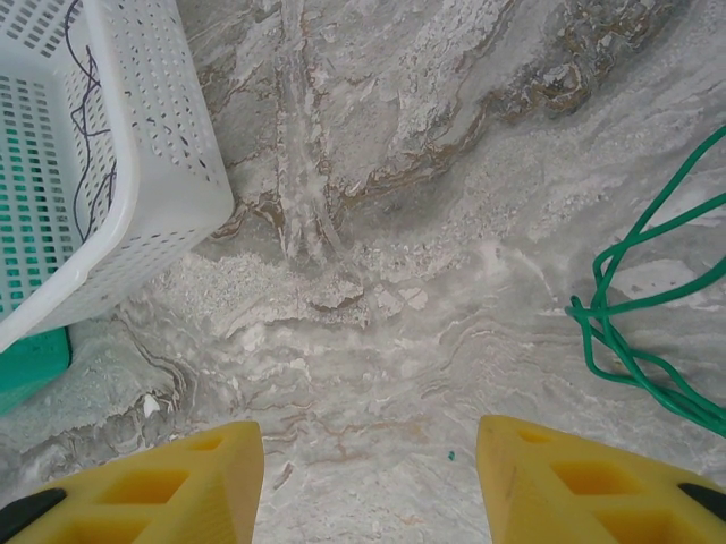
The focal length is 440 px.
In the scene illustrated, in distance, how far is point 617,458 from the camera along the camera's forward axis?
7.0 cm

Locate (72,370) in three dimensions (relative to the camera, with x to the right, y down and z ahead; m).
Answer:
(-0.287, 0.096, 0.430)

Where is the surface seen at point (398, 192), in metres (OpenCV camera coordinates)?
(0.019, -0.045, 0.249)

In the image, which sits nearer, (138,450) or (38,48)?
(138,450)

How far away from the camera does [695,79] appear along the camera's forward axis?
178mm

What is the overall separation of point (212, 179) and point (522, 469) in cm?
27.1

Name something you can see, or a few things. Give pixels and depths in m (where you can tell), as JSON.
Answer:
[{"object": "green cable", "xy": [635, 368]}, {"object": "white basket", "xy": [159, 147], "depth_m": 0.238}]

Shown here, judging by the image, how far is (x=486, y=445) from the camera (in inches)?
3.45

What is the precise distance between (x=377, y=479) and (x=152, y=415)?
212 millimetres

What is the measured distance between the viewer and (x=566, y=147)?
0.20 metres

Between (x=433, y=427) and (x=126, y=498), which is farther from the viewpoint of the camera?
(x=433, y=427)

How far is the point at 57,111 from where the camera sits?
0.45 meters

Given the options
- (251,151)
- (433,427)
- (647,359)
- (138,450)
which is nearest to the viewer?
(647,359)

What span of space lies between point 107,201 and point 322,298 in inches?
10.00

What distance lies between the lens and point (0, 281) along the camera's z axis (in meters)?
0.36

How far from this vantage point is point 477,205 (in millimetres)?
224

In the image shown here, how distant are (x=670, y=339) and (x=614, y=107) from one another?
102 millimetres

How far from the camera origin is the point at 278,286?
0.961 ft
